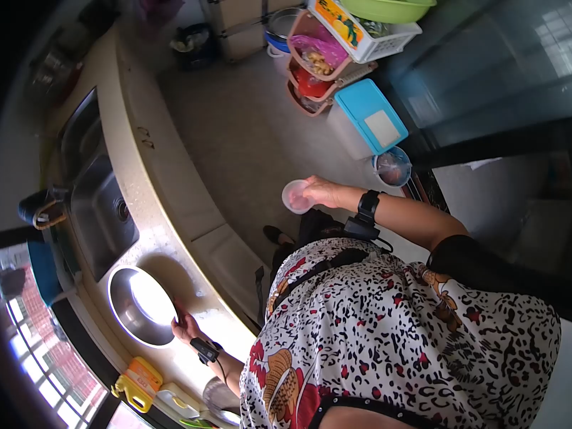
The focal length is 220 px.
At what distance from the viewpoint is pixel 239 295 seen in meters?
0.706

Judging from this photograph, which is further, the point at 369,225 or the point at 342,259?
the point at 369,225

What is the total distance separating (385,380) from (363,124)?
1093 millimetres

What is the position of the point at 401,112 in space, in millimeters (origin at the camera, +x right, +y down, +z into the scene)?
(649, -599, 1052)

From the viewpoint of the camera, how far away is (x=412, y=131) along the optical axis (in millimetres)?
1061

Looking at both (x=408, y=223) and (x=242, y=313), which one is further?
(x=242, y=313)

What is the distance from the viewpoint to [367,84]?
0.976 m

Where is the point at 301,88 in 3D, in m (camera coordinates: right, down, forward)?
(0.054, -0.600, 0.924)

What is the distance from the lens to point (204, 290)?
1.931ft

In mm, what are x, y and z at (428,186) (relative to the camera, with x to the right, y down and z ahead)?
(1060, -216, 1396)

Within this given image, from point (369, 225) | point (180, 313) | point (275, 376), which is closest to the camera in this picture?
point (275, 376)

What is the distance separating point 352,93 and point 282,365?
3.835ft

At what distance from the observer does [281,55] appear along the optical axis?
1023mm

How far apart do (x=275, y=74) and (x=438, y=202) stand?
5.069 ft

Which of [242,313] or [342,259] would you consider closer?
[342,259]

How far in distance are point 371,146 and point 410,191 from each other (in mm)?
571

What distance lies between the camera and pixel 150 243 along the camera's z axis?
0.589 metres

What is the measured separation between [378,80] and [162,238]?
126.8cm

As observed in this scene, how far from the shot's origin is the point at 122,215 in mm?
795

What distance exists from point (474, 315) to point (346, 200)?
0.345 metres

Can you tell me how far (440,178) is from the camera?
1.408m

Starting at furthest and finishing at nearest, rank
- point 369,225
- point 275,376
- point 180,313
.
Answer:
point 180,313 → point 369,225 → point 275,376

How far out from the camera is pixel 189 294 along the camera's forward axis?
568 millimetres
